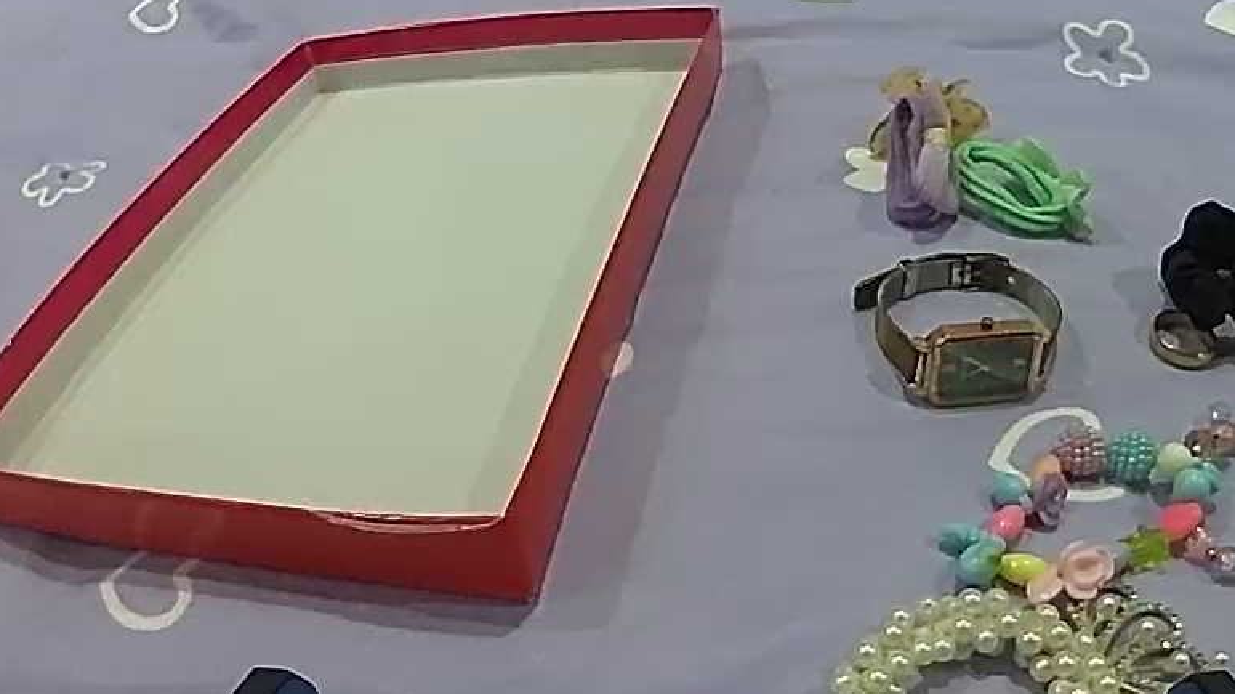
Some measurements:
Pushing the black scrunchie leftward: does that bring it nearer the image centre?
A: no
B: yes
B: yes
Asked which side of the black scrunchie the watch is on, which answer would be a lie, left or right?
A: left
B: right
B: right
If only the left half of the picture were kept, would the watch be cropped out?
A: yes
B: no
A: yes
